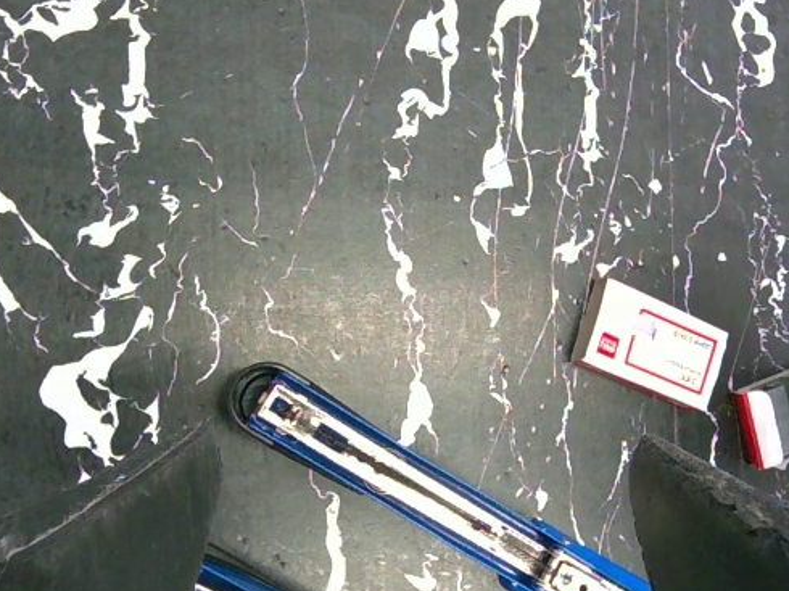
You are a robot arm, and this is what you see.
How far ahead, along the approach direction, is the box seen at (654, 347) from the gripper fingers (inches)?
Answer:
approx. 4.8 in
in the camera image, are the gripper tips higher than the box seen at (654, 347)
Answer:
no
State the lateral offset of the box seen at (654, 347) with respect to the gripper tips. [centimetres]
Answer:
right 10.2 cm
